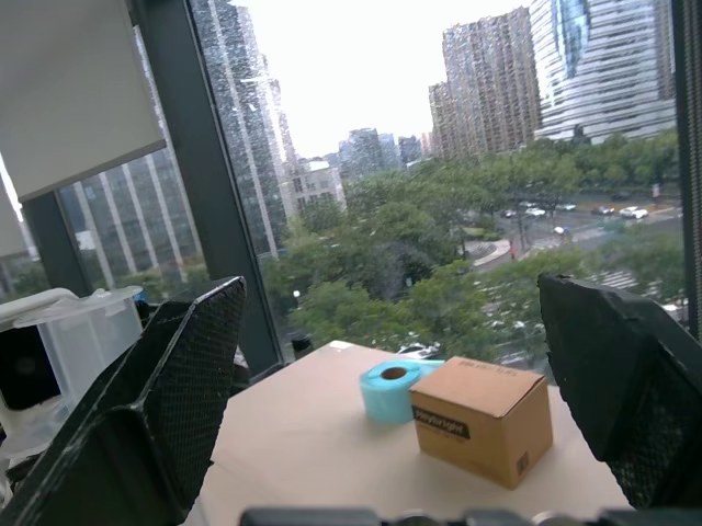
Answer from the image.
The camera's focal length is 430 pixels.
Please identify which of the point at x=615, y=96 and the point at x=554, y=435 is nearest the camera. The point at x=554, y=435.
Need depth of the point at x=623, y=119 from the camera. (in centimeters) 73.8 centimetres.
Quick one: depth of the point at x=444, y=416 in centimeters? 45.9 centimetres.
What depth would a depth sensor at the camera report for the cardboard box at x=483, y=416 in centimeters? 42.3 centimetres.
